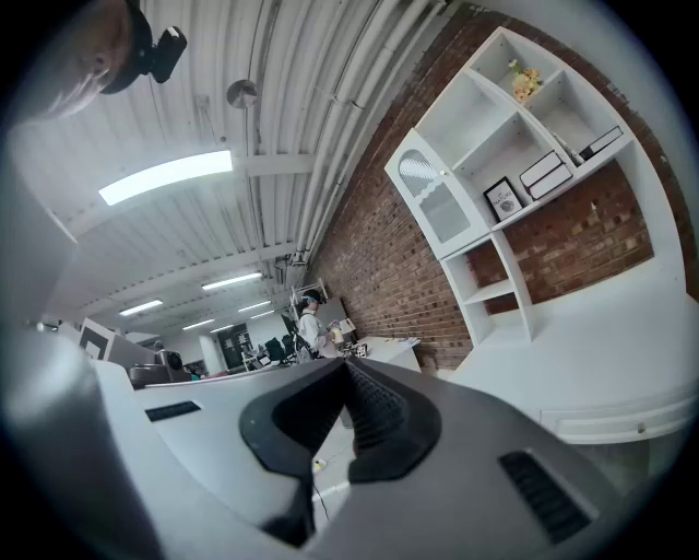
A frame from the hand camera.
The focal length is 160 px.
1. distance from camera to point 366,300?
About 2.1 metres
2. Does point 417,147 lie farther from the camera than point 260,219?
No
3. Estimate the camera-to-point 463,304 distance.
About 0.7 metres
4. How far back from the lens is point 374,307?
About 2.0 metres
